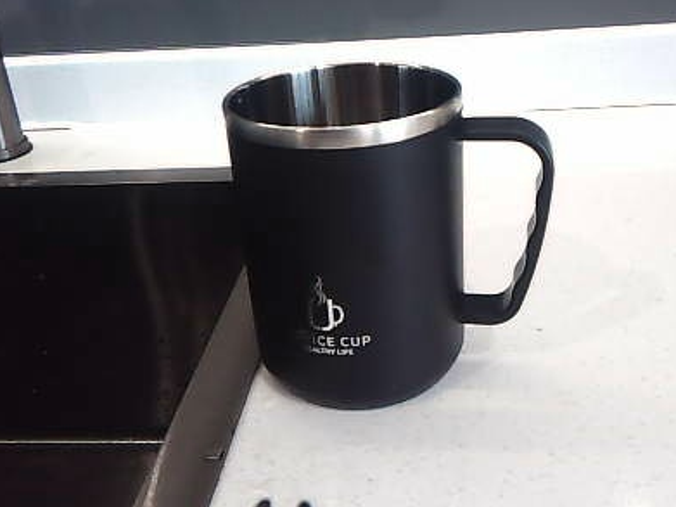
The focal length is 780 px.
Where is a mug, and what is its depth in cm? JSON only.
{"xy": [344, 149], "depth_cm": 23.9}
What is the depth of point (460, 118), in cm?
26.3
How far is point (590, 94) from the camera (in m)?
0.577
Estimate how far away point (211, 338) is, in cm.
33.2
